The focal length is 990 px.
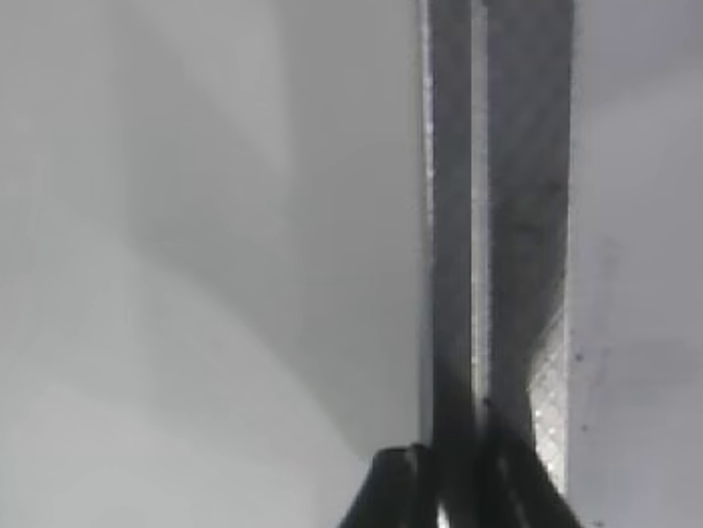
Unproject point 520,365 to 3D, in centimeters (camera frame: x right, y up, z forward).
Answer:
(2.0, -1.2, 11.4)

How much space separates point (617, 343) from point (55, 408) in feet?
0.220

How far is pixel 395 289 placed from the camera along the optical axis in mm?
115

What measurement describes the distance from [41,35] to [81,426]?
0.151 ft

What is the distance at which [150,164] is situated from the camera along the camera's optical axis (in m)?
0.111

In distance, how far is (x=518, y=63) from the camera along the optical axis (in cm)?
10.3

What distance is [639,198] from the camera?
0.108 metres

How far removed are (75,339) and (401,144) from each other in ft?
0.146

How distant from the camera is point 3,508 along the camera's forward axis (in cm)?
12.7

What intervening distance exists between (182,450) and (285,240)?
0.030 meters

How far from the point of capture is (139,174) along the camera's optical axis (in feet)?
0.366

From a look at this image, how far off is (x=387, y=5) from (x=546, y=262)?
3.3cm

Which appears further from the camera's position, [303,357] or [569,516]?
[303,357]

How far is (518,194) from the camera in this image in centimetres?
10.7

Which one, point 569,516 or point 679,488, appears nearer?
point 569,516

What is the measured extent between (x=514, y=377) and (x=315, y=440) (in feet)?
0.084

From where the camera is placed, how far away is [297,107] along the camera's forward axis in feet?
0.355

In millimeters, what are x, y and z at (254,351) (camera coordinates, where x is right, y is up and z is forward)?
(-11, -10, 118)

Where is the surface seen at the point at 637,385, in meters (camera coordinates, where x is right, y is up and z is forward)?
(0.034, -0.015, 0.116)

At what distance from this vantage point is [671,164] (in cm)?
10.7

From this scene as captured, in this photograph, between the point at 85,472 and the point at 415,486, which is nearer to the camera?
the point at 415,486
